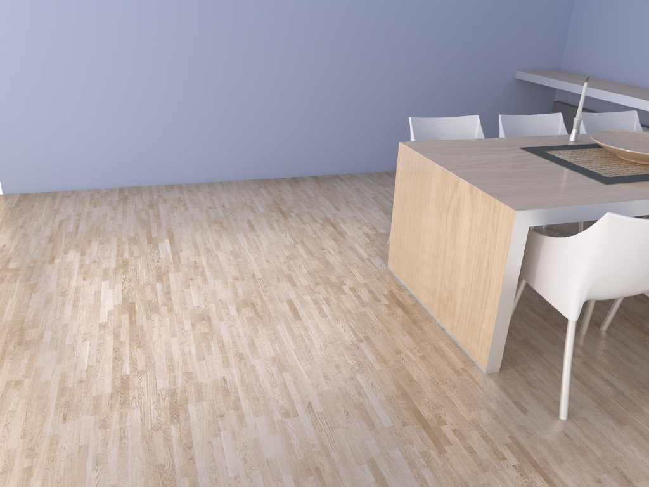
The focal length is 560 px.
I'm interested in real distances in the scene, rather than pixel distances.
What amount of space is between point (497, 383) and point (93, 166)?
3215 millimetres

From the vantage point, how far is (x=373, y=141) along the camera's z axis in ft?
15.5

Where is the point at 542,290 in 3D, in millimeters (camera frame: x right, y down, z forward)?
(838, 181, 2158)

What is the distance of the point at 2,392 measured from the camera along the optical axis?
2099 millimetres

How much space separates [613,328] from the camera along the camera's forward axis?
2.68 metres

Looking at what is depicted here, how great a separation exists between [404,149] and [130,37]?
2204mm

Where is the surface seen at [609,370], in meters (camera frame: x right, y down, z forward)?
(1.20, 0.53, 2.37)

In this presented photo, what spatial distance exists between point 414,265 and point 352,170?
6.76 feet

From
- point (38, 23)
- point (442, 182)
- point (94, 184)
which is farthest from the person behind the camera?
point (94, 184)

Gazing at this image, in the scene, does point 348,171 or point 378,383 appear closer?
point 378,383

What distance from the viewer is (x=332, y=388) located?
219 centimetres

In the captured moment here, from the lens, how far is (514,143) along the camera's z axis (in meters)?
2.94

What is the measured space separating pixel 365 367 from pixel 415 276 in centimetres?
69

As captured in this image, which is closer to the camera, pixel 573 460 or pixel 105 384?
pixel 573 460

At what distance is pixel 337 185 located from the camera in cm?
447

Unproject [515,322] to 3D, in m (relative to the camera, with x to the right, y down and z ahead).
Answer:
(0.91, 0.38, 2.69)

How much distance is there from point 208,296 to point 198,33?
6.95ft

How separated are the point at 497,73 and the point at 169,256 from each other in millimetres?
3240

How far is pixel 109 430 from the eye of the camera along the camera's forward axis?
194 cm

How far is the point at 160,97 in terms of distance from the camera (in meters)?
4.05

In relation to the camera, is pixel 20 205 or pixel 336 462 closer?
pixel 336 462

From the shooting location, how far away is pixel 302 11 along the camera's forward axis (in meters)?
4.11

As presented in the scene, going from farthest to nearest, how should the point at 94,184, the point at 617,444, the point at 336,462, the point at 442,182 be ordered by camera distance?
the point at 94,184 > the point at 442,182 > the point at 617,444 > the point at 336,462
